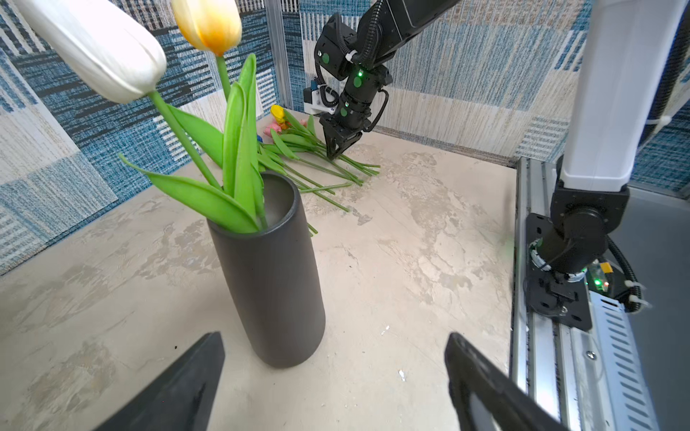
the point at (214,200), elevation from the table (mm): 235
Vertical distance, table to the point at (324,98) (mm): 152
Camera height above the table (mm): 334
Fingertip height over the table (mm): 233
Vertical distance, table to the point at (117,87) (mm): 300
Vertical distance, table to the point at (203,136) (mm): 263
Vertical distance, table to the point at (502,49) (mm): 207
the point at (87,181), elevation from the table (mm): 50
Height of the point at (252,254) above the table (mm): 199
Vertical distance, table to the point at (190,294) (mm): 0
